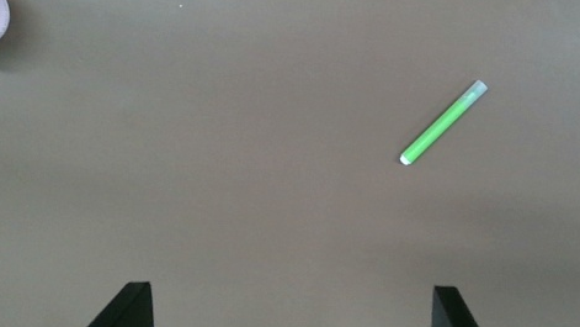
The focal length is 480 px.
[request] How far away from the fingertips is the light green pen (cm)? A rough figure will do.
[reply] 43
